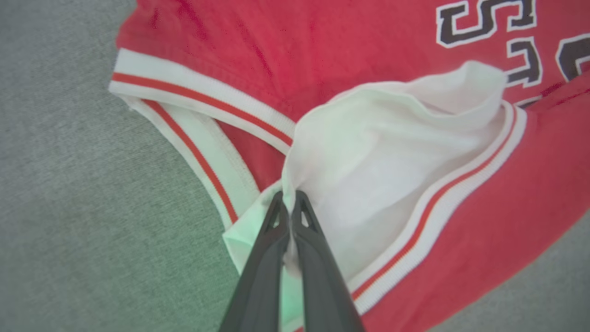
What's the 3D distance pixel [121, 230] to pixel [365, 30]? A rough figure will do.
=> It's about 16 cm.
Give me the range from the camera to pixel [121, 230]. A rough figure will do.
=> That's 11 cm.
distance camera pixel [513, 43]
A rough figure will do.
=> Estimated at 12 cm.
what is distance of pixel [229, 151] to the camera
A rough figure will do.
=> Looks like 11 cm.
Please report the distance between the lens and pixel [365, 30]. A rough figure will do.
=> Around 12 cm.
